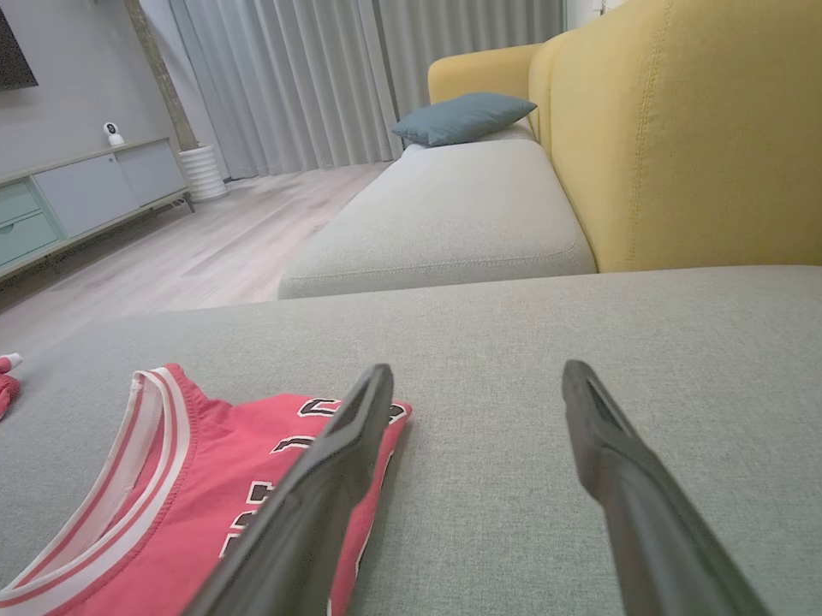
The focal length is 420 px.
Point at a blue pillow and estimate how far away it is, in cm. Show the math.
Location: (449, 122)
Opposite edges: (402, 137), (525, 100)
Span in pixels = √((525 − 402)² + (137 − 100)²) = 128 px
Physical span ≈ 53.3 cm
Depth = focal length × physical span ÷ span in pixels = 420 × 53.3 ÷ 128 = 174.9 cm
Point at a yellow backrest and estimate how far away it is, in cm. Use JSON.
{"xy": [708, 95], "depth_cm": 48.3}
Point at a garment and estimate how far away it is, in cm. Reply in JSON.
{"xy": [202, 454], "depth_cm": 27.5}
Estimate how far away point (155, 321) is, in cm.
56.1
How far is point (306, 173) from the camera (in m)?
3.641
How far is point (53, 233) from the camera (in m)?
1.968
